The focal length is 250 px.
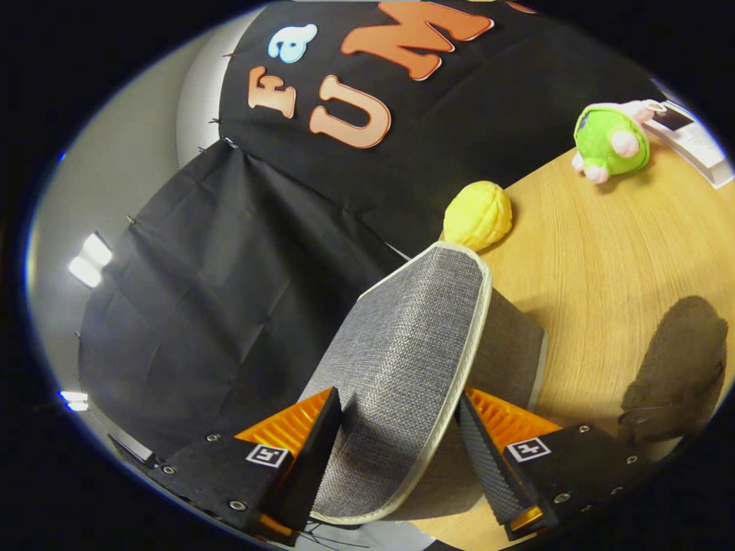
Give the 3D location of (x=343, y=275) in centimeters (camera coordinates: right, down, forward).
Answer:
(-10.0, 0.1, 103.5)

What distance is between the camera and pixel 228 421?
715 millimetres

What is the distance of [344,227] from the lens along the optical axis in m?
1.061

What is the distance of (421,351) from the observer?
0.421 feet

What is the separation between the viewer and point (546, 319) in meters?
0.231

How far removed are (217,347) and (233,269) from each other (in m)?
0.370

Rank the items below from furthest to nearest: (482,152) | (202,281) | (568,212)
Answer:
(202,281) → (482,152) → (568,212)

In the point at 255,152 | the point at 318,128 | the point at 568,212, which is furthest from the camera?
the point at 255,152

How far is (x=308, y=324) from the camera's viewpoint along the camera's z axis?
895 millimetres

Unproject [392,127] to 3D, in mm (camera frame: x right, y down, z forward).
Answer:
(62, -537, 659)

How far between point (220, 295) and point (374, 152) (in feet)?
2.845

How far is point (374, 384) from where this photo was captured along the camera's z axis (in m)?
0.123

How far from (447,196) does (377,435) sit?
83.8 cm

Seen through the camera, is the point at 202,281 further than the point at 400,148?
Yes

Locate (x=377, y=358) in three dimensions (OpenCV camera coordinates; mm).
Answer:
(5, 56, 141)

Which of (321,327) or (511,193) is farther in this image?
(321,327)

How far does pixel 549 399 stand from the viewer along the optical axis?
0.521ft

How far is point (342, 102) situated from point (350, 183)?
40.6 cm

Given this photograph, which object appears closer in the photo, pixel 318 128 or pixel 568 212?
pixel 568 212

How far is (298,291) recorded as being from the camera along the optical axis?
926 mm

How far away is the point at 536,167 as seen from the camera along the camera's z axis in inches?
19.86

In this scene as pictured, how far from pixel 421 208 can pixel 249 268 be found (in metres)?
0.729
